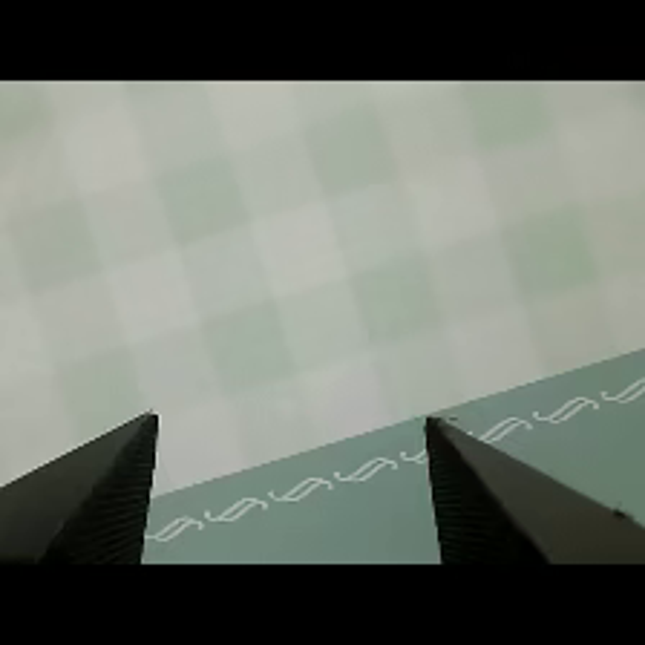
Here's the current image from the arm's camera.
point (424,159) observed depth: 337 mm
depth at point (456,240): 340 mm
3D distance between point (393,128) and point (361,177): 28 mm
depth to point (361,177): 339 mm
